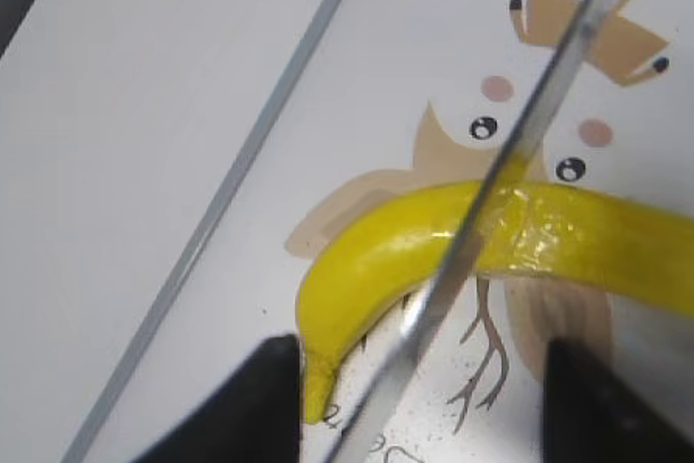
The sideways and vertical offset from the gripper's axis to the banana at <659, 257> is 0.082 m right and 0.038 m down.
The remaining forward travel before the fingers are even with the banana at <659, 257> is 0.135 m.
